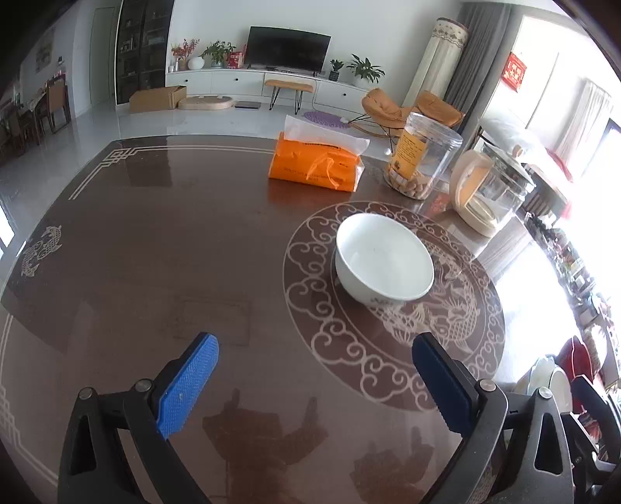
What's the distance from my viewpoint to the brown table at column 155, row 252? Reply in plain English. The brown table at column 155, row 252 sits about 23.6 centimeters away.
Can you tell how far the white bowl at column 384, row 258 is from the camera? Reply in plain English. 27.3 centimeters.
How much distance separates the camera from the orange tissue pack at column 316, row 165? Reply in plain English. Its depth is about 35.2 centimeters.
